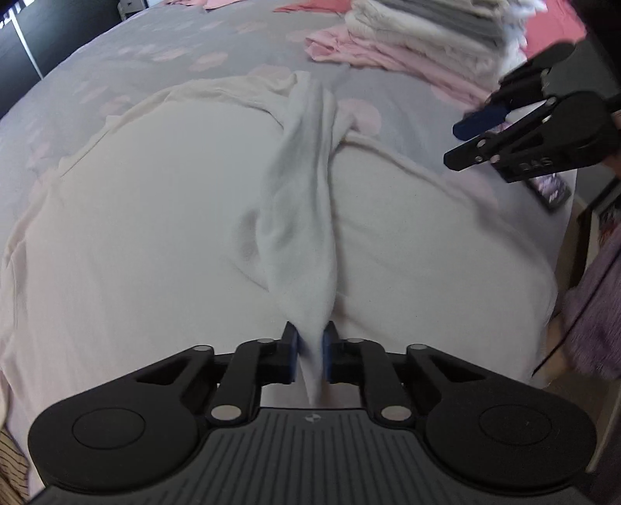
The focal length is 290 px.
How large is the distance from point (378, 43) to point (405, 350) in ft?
1.293

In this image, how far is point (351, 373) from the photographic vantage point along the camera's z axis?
9.7 centimetres

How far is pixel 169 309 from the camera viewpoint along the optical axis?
192 millimetres

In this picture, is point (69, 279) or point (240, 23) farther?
point (240, 23)

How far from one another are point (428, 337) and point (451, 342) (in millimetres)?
18

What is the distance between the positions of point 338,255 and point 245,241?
0.229 feet

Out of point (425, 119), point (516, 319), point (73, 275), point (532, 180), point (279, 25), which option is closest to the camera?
point (516, 319)

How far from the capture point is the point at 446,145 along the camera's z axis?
264 millimetres

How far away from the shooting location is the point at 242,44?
40.9 cm

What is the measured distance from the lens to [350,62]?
340 mm

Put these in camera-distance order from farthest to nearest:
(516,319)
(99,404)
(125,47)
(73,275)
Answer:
(125,47) → (73,275) → (516,319) → (99,404)

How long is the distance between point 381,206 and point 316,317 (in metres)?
0.112

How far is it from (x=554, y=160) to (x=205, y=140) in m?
0.303

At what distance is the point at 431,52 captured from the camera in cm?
29.0

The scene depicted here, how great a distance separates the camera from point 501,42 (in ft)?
0.711

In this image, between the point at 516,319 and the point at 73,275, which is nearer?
the point at 516,319

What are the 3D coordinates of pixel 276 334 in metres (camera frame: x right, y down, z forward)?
(-0.024, 0.049, 0.184)

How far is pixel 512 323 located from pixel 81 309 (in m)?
0.355

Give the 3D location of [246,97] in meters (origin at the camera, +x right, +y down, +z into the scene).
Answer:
(-0.079, -0.189, 0.296)

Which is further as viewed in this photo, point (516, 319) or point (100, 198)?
point (100, 198)

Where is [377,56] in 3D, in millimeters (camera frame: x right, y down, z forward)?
(91, -289, 336)

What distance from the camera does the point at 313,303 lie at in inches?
6.43

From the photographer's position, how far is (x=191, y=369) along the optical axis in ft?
0.251
